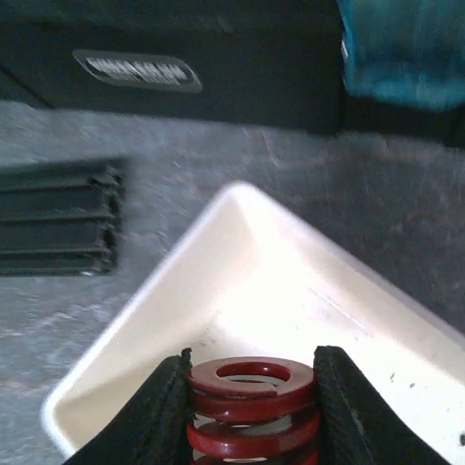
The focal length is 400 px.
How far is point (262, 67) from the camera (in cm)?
16.4
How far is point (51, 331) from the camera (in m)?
0.23
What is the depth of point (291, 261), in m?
0.20
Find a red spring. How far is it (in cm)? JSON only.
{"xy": [255, 426], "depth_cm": 7.6}
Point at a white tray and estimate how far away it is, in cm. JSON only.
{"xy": [253, 283], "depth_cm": 20.1}
